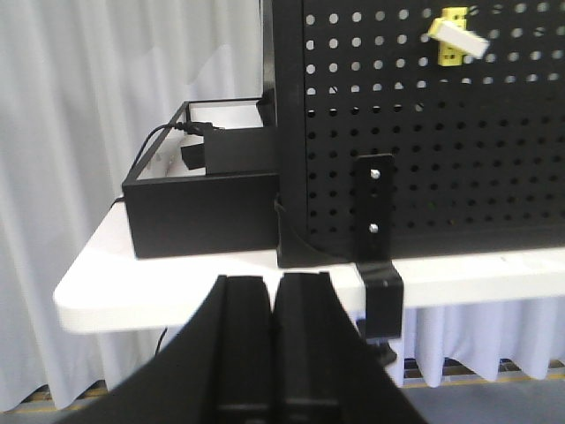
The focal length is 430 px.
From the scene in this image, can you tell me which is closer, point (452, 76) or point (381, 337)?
point (452, 76)

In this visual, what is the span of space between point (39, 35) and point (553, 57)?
972mm

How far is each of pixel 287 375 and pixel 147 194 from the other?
0.314 m

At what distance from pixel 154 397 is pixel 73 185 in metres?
1.095

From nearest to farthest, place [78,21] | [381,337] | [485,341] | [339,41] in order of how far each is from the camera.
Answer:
1. [339,41]
2. [381,337]
3. [78,21]
4. [485,341]

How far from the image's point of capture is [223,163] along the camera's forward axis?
0.374 metres

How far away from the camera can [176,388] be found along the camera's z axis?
0.220 feet

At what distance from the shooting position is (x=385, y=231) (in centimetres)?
35.2

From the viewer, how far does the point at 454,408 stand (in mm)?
1248

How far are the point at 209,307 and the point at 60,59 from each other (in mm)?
1053

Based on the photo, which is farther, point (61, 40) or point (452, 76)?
point (61, 40)

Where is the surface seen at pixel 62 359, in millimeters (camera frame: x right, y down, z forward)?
(-602, 477, 1248)

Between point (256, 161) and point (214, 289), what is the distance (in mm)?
279

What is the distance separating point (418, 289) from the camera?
34.5 centimetres

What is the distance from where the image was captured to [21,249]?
1.112 m

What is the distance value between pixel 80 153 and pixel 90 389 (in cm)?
75.4

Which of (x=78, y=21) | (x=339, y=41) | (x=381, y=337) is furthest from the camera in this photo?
(x=78, y=21)

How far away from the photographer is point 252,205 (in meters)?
0.376

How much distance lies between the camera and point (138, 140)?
106.0cm

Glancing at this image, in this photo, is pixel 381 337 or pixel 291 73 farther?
pixel 381 337

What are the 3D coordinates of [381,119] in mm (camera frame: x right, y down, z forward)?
(81, -54, 321)

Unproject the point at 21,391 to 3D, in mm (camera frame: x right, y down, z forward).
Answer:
(-743, 588, 1287)

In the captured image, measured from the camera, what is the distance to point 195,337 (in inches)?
3.23
